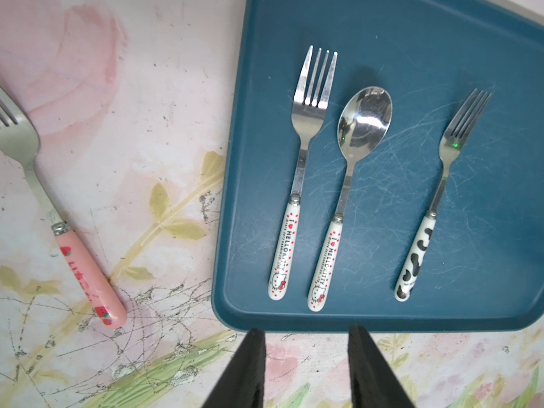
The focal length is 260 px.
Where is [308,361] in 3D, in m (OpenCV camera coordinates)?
(0.039, 0.153, 0.276)

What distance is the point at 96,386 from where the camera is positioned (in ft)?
0.84

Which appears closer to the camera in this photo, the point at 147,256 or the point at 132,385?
the point at 147,256

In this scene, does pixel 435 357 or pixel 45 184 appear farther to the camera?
pixel 435 357

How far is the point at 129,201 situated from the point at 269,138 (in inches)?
4.19

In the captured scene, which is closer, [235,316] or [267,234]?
[267,234]

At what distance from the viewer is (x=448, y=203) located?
8.47 inches

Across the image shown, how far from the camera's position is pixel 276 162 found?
193 mm

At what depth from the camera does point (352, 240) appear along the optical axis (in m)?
0.22

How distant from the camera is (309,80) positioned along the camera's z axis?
0.17 m

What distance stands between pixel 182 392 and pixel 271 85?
273 mm

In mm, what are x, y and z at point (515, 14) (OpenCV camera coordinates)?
(171, -125, 157)

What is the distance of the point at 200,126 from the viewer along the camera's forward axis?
185mm

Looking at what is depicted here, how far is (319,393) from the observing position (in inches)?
11.58

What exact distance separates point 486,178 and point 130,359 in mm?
346

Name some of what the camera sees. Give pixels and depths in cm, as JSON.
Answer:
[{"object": "cow-patterned fork", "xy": [436, 196], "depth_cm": 20.7}, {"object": "Hello Kitty fork", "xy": [298, 175], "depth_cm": 19.1}, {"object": "pink fork", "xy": [39, 192], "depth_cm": 19.0}]

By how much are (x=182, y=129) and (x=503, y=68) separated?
0.801 feet

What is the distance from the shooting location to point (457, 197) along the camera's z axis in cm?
21.4
